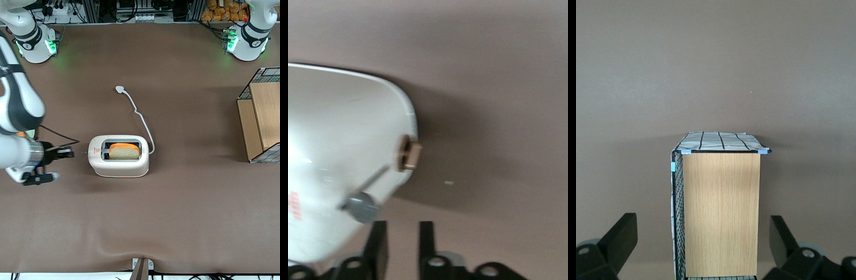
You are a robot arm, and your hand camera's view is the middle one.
**Fingertips to the small tan knob near (408, 154), what's the distance? I need it in centimeters. No need to be exact. Return JSON.**
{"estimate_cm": 17}

